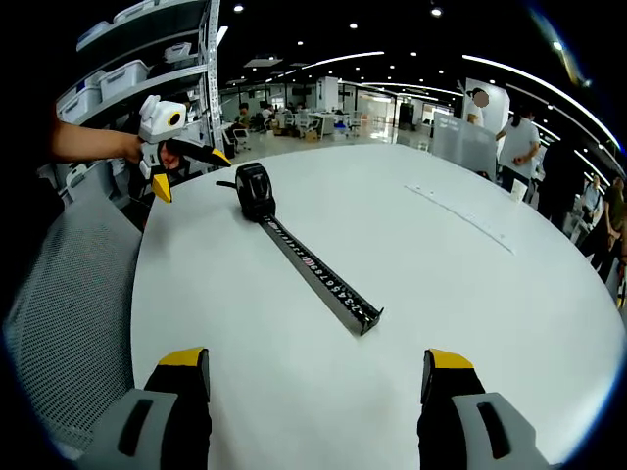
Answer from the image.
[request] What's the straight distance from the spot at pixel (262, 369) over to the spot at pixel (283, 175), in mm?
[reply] 442 mm
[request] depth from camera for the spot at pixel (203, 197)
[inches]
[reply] 16 in
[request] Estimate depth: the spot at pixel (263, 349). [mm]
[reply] 166 mm
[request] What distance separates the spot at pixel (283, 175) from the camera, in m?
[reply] 0.49 m
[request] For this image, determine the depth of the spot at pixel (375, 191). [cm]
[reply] 42 cm
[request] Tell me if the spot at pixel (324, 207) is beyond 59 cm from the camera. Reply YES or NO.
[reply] NO
